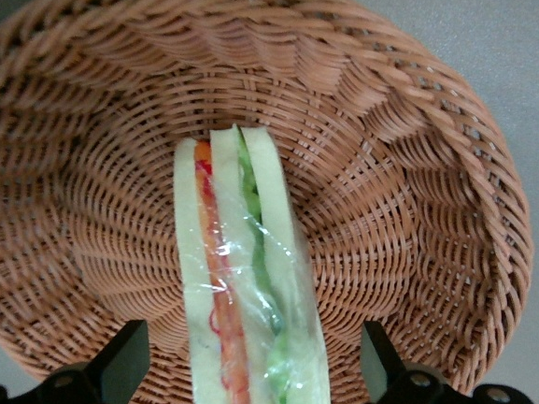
To line the gripper up with the sandwich at (245, 289), it should move 0 in to the left and 1 in up.
The depth of the reddish-brown wicker basket at (404, 167) is 7 in.
In the gripper frame, the vertical correction needed to align with the reddish-brown wicker basket at (404, 167) is 3 in up.
The left/right displacement of the reddish-brown wicker basket at (404, 167) relative to the tool tip is 3 in to the right.
